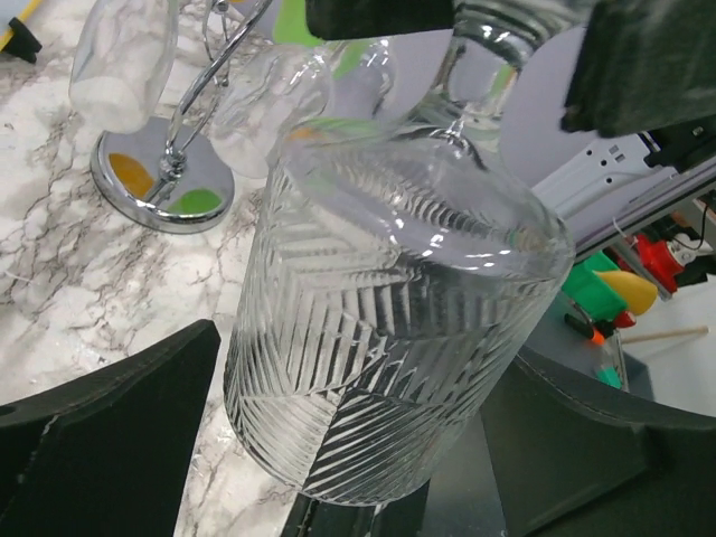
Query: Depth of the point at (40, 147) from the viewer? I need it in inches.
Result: 16.4 inches.
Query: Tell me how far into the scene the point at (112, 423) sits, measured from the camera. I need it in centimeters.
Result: 8.6 centimeters.
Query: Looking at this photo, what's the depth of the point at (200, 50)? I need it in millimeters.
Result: 625 millimeters.
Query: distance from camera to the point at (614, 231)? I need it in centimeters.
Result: 79.2 centimeters.
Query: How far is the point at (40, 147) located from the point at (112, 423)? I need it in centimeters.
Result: 44.7 centimeters.
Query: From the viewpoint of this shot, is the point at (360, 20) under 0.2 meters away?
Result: Yes.
